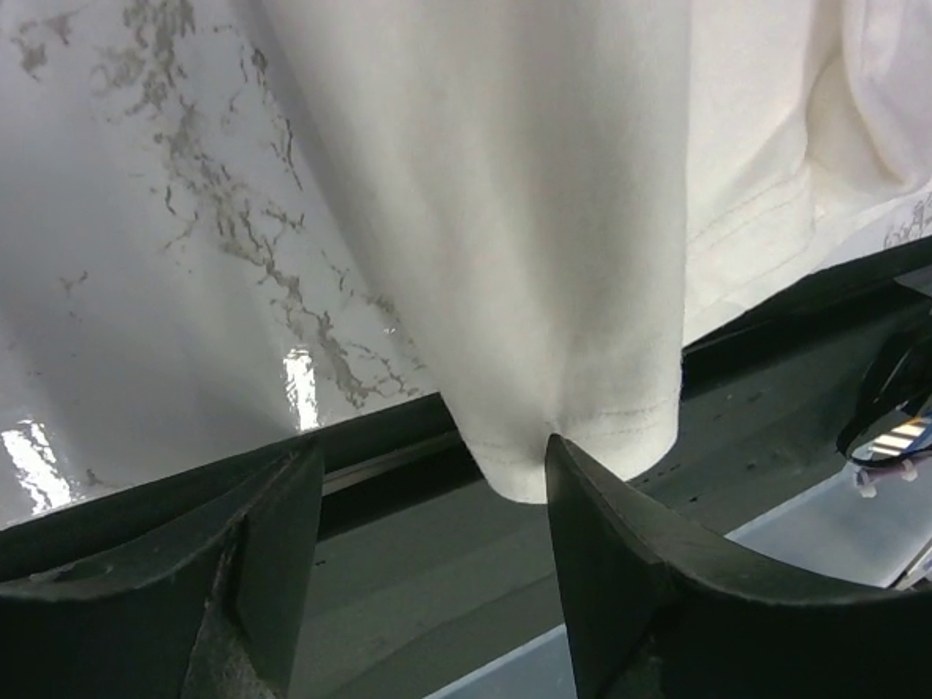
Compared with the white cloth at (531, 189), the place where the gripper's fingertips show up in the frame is lower.
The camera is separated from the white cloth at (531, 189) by 0.115 meters.
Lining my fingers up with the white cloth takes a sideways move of 0.019 meters to the right.
